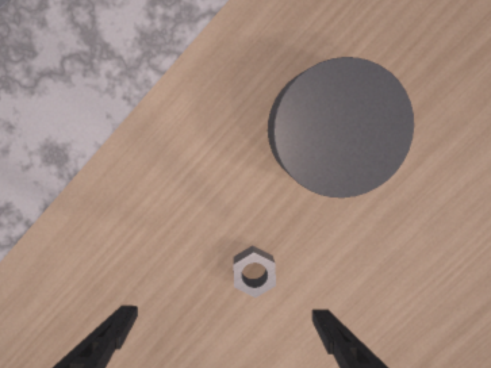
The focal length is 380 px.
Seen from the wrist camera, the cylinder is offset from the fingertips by 4.6 cm to the right.
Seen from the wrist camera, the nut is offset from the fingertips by 1.6 cm to the right.
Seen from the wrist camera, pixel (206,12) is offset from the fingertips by 0.8 cm to the left.
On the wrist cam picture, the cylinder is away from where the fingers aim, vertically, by 6.8 cm up.
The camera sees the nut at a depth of 18.0 cm.
